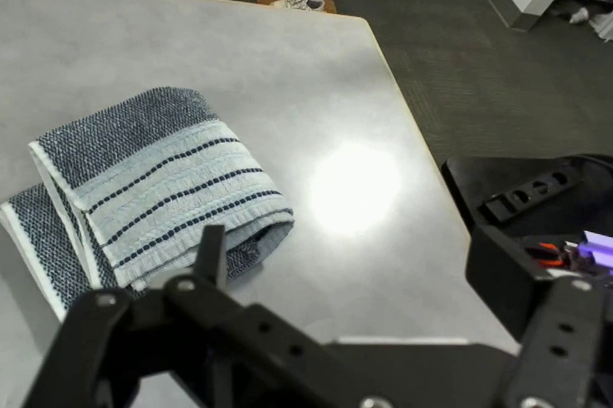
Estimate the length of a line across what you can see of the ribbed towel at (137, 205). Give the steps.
Real size ≈ 17.3 cm
Opposite edges: (68, 235), (251, 156)
Size in the image = √((251 − 68)² + (235 − 156)²) = 199 px
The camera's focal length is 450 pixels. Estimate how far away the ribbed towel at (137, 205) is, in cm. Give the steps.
Depth = focal length × real size ÷ size in the image = 450 × 17.3 ÷ 199 = 39.1 cm
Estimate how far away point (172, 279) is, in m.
0.116
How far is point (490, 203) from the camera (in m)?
0.593
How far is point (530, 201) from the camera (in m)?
0.616
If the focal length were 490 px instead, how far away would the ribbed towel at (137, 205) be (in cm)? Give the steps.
Depth = focal length × real size ÷ size in the image = 490 × 17.3 ÷ 199 = 42.6 cm
